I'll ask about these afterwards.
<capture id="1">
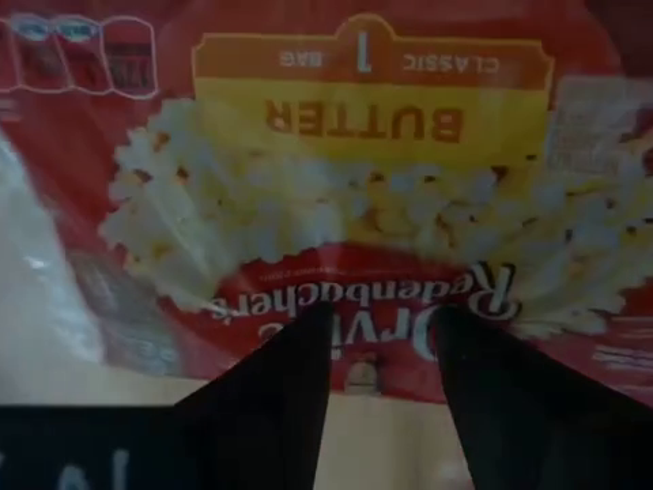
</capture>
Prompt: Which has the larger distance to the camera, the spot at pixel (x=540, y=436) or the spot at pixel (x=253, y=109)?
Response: the spot at pixel (x=253, y=109)

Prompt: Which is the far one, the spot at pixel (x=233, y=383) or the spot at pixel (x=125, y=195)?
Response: the spot at pixel (x=125, y=195)

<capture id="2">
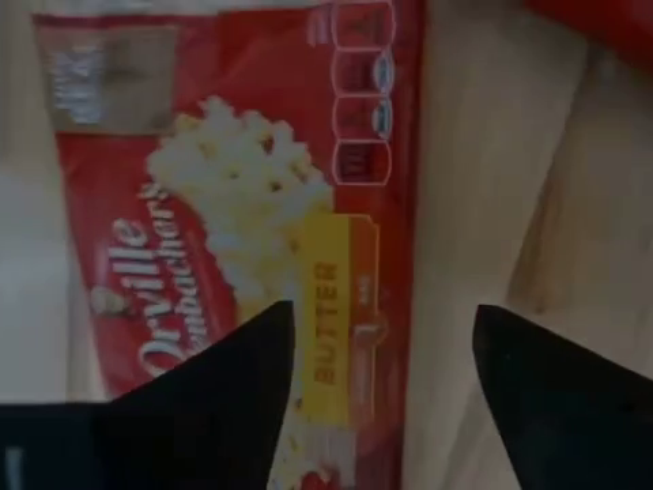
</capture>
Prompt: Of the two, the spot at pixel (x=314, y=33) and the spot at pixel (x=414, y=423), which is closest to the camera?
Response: the spot at pixel (x=314, y=33)

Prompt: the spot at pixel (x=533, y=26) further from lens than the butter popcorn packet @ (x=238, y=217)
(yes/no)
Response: no

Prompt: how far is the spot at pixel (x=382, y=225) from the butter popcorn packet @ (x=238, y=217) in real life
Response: 4.0cm

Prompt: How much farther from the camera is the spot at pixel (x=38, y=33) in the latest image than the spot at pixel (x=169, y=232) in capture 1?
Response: 2.7cm

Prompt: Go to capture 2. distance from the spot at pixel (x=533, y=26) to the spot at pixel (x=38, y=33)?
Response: 13.5cm

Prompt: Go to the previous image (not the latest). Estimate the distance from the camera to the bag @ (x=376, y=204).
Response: 9.2cm

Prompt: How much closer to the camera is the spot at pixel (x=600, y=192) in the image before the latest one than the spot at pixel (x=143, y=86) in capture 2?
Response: 3.8cm

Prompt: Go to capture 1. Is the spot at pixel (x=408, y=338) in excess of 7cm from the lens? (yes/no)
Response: yes

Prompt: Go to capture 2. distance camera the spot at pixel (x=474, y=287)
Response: 11.9cm

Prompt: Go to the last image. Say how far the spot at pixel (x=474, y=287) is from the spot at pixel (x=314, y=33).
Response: 7.7cm

